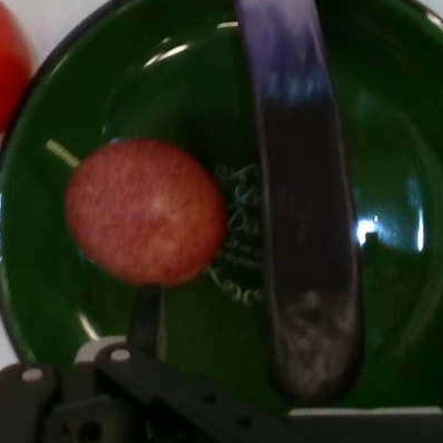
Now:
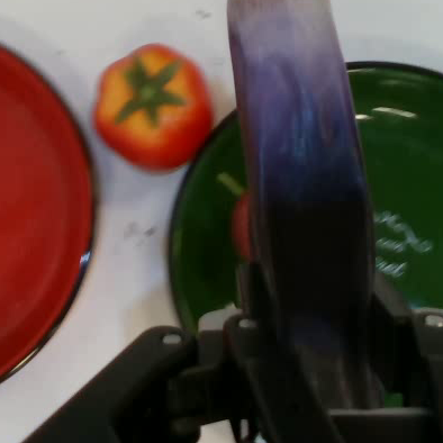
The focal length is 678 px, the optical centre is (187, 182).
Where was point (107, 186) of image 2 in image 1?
out of view
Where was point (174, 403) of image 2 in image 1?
moved
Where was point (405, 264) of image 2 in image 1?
hidden
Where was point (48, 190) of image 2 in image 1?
out of view
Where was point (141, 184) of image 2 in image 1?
out of view
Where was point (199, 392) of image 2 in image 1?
moved
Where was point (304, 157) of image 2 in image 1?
moved
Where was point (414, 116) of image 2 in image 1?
hidden
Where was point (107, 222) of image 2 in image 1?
out of view
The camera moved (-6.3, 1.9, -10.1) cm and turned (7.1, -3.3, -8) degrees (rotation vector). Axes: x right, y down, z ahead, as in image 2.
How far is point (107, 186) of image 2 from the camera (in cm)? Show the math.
In image 1: out of view, so can't triangulate
Depth by eye ≈ 44.1 cm
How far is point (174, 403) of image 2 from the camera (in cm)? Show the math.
In image 1: it moved, so can't triangulate
Depth by eye ≈ 12.8 cm
